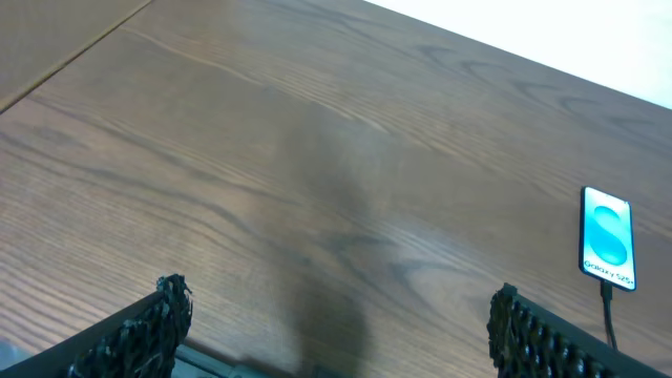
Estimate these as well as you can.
- What is the depth value of pixel (x=208, y=59)? No need to be exact.
- 23 inches
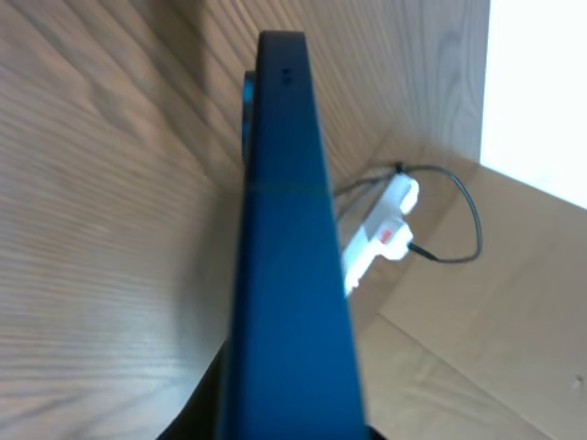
- What is the depth value of pixel (x=413, y=109)? No need to be exact.
- 19 inches
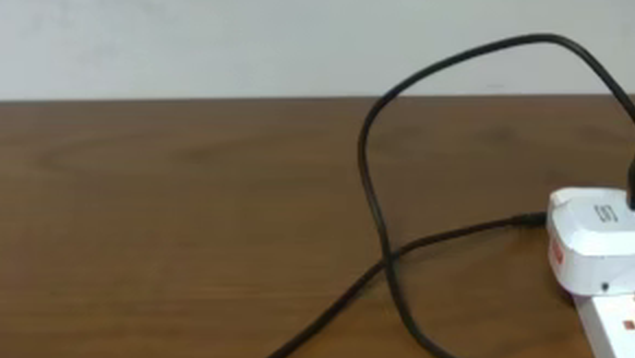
- What is the depth value of pixel (x=505, y=210)? No need to be exact.
- 18 inches
